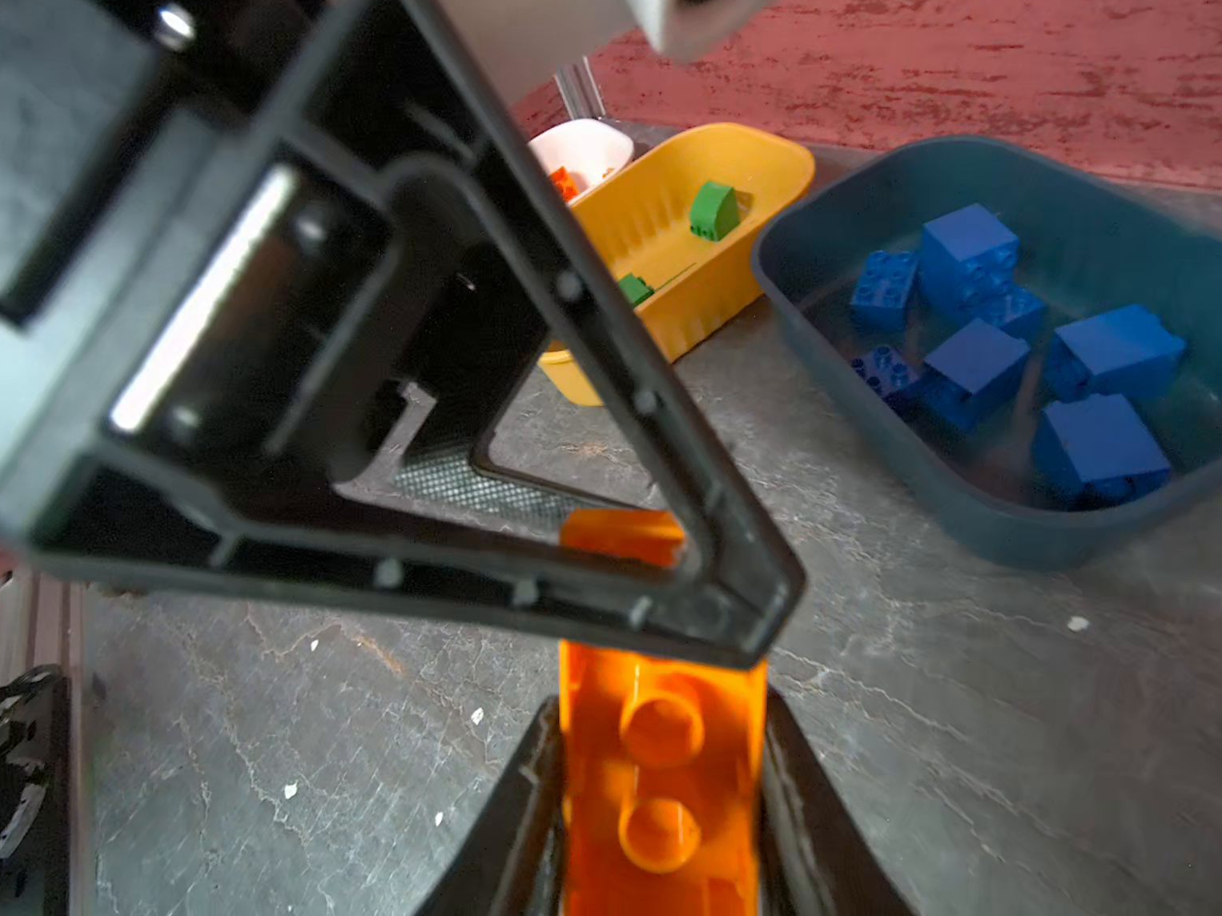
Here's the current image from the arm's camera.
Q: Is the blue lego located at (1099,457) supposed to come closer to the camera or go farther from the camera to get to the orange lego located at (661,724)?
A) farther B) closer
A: B
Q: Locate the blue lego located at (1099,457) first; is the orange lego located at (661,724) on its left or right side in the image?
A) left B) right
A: A
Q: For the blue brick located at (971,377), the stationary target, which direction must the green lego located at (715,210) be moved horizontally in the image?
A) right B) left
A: A
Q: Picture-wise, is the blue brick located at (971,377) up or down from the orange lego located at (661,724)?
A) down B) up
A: B
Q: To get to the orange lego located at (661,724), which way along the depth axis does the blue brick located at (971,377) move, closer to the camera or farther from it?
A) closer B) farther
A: A
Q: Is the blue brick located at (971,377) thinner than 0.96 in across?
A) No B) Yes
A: A
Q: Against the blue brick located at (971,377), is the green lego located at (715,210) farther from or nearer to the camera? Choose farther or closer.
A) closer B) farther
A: B
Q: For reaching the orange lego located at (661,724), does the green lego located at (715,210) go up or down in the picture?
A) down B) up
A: A
